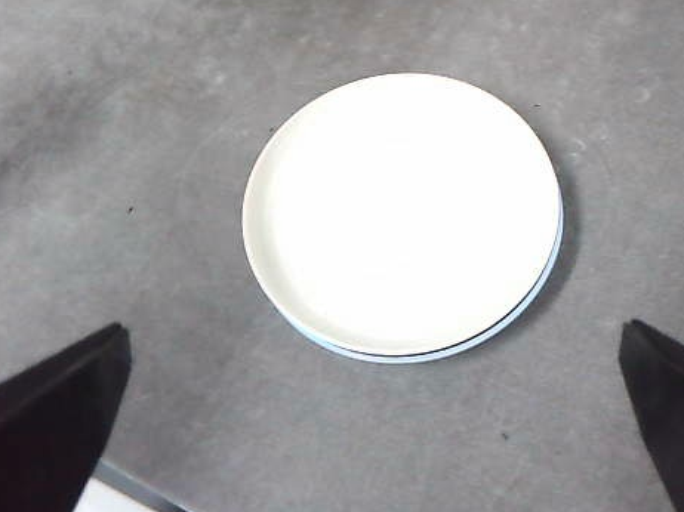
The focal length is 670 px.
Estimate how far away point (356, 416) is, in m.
0.388
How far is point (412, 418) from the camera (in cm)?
38.2
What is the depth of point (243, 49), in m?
0.577
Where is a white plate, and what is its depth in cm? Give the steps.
Position in the image: (400, 215)
Edge pixels: (252, 268), (553, 168)
Apparent size = √((553 - 252)² + (268 - 168)²) = 317 px
Physical size ≈ 20.4 cm
Distance = focal length · physical size / apparent size = 670 · 20.4 / 317 = 43.1 cm
